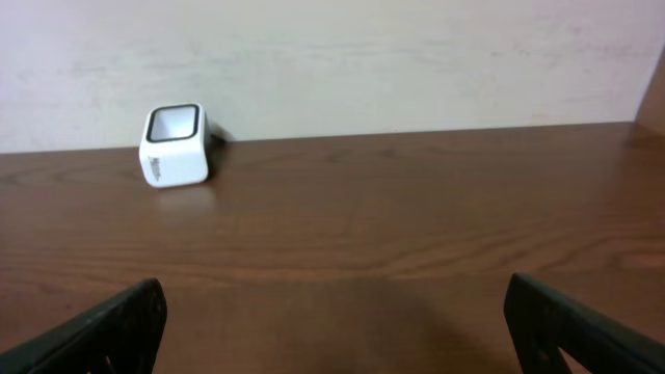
Tell me the distance between the camera and point [324, 38]. (in metres) -> 0.524
How much more distant than point [260, 315] is point [185, 216]? (in metres) -> 0.134
What is the depth value of point [612, 107]? (in metres) -> 0.582
If I'm looking through this camera, how far away is point [236, 85]? (in metres) -> 0.560
At what distance from the camera does point [574, 216] appear? (in metres) -> 0.372
distance from camera to point [138, 291]? (in metres) -> 0.084
